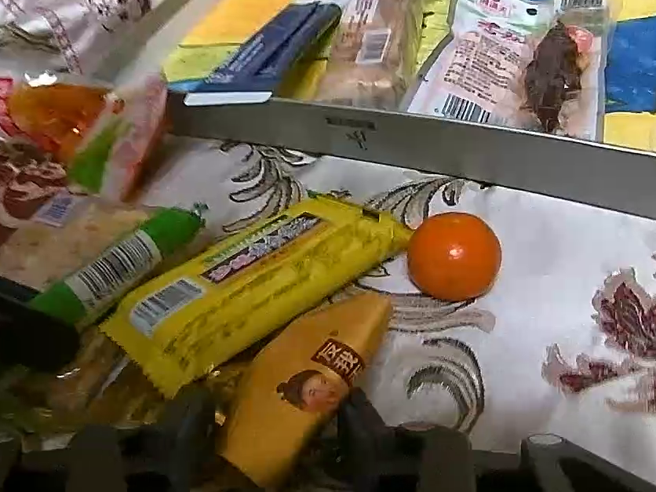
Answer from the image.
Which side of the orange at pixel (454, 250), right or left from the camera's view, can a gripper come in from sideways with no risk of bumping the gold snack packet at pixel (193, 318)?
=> right
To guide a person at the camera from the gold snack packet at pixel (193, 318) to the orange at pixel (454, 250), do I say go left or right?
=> right
